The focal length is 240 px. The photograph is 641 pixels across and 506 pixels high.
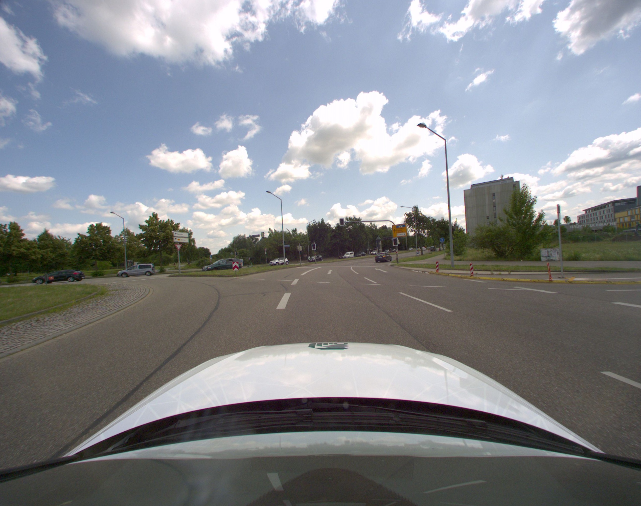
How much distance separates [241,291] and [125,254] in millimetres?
51084

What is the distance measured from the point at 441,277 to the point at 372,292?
19.5ft

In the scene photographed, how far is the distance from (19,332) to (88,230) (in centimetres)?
4705

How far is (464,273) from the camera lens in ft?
46.7

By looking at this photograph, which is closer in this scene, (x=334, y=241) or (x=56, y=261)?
(x=56, y=261)

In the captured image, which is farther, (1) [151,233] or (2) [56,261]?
(2) [56,261]

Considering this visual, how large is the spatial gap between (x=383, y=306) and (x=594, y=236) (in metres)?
92.1

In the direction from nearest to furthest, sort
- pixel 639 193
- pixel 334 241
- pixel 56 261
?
pixel 639 193 → pixel 56 261 → pixel 334 241

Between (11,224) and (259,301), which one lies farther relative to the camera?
(11,224)

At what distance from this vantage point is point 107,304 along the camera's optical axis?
858cm

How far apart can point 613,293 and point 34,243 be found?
64.1 m

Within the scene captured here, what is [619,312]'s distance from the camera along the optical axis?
5007 millimetres

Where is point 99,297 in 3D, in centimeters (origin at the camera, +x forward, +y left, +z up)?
(1036, 976, -197)

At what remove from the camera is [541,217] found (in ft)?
64.7

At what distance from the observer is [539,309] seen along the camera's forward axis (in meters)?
5.46

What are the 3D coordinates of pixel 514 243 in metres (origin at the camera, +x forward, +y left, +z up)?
(22.63, -17.88, 0.77)

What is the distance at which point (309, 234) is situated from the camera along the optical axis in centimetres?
6251

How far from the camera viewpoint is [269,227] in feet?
183

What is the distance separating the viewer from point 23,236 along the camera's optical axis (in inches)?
1511

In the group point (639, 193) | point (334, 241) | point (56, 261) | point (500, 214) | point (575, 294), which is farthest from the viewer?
point (334, 241)

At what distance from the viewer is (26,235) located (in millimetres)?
38533

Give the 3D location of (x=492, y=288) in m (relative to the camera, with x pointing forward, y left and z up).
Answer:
(8.47, -5.93, -1.28)

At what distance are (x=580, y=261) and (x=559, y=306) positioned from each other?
16428 mm
